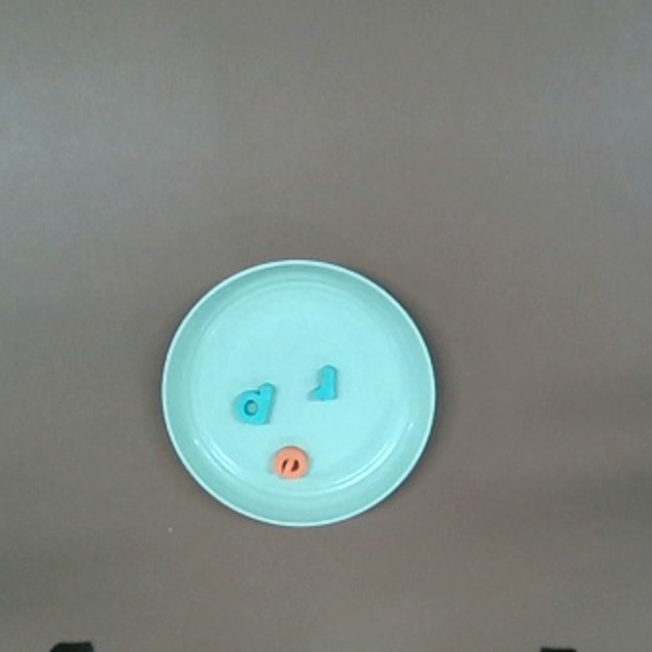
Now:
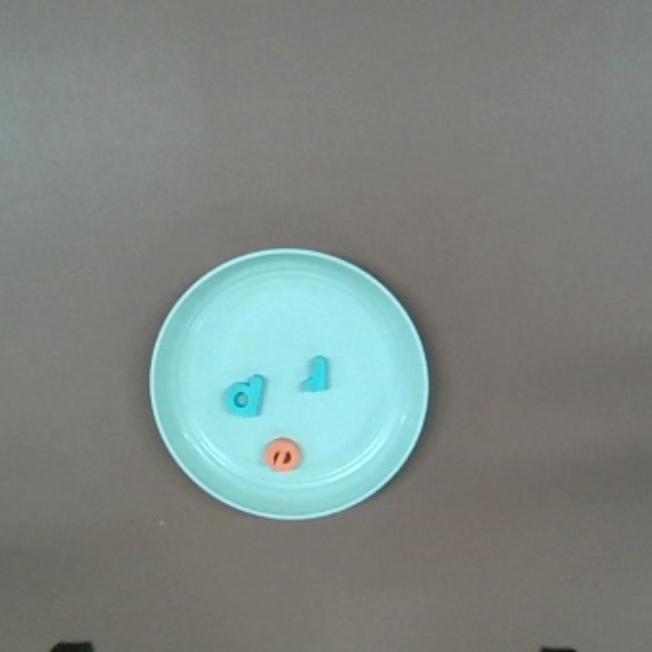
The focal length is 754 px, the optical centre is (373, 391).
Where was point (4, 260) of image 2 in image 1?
[22, 269]
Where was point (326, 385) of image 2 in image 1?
[335, 394]
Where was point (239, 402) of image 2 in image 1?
[249, 410]
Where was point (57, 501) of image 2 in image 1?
[67, 506]
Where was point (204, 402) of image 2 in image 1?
[215, 410]
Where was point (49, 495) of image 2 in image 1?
[60, 501]
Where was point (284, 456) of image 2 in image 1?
[292, 464]
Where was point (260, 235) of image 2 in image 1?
[272, 247]
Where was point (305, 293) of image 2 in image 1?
[315, 304]
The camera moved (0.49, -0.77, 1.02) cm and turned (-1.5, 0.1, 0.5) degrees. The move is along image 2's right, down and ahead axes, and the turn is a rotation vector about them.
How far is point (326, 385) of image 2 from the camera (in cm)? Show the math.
Same point in image 1: (335, 394)
Lens distortion: small
With the camera's turn undone = (335, 394) rotated by (1.5, -0.1, -0.5) degrees = (334, 375)
Disparity in y = 375 - 385 = -10 px
Pixels from centre = 375 - 391 = -16 px
Depth = (focal length * move down - pixels from centre * move ahead) / disparity = (754 * (-0.77) - (-16) * 1.02) / (-10) = (-580.58 - (-16.32)) / (-10) = -564.26 / (-10) = 56.4 cm
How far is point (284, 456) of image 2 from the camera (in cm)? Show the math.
Same point in image 1: (292, 464)
Lens distortion: small
With the camera's turn undone = (292, 464) rotated by (1.5, -0.1, -0.5) degrees = (291, 445)
Disparity in y = 445 - 456 = -11 px
Pixels from centre = 445 - 391 = 54 px
Depth = (focal length * move down - pixels from centre * move ahead) / disparity = (754 * (-0.77) - 54 * 1.02) / (-11) = (-580.58 - 55.08) / (-11) = -635.66 / (-11) = 57.8 cm
